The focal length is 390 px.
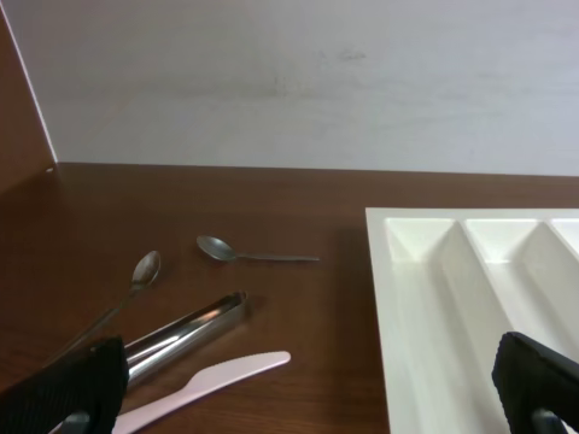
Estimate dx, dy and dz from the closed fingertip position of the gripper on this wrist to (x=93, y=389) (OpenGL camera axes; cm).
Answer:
(-4.6, -0.3, 1.1)

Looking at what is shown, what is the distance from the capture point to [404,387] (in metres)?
0.229

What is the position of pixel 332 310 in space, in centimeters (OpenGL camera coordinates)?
(3.9, -8.4, -35.0)

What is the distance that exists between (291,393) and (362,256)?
0.180 metres

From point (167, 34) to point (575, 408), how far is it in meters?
0.632

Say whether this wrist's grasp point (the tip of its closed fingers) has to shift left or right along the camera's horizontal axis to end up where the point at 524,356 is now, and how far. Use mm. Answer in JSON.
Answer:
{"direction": "right", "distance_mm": 45}

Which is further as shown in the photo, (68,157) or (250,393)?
(68,157)

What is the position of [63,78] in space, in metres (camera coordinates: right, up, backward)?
(-0.358, 0.219, -0.640)

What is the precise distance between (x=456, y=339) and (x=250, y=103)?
440 millimetres

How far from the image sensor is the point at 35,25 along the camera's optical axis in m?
0.607

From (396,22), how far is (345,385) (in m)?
0.454

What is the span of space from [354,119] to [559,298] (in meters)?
0.360

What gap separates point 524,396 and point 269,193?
0.496 m

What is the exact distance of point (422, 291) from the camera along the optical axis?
1.224 feet

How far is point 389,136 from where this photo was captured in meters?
0.582

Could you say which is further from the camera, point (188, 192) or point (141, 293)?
point (188, 192)

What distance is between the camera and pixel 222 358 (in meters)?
0.313

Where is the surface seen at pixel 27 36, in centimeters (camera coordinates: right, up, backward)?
(-39.9, 27.5, -61.8)

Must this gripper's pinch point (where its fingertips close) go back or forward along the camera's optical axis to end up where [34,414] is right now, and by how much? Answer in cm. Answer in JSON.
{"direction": "back", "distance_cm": 2.7}

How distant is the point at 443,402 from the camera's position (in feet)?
0.895

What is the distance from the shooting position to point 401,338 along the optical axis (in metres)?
0.261

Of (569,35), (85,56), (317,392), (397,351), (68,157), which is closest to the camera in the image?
(397,351)

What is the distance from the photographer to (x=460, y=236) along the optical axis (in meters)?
0.371

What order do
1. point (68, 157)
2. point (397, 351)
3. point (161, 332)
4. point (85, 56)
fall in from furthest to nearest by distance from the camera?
1. point (68, 157)
2. point (85, 56)
3. point (161, 332)
4. point (397, 351)

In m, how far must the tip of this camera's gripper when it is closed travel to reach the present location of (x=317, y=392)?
0.206

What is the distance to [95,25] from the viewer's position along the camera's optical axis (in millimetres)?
590

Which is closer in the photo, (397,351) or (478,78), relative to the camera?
(397,351)
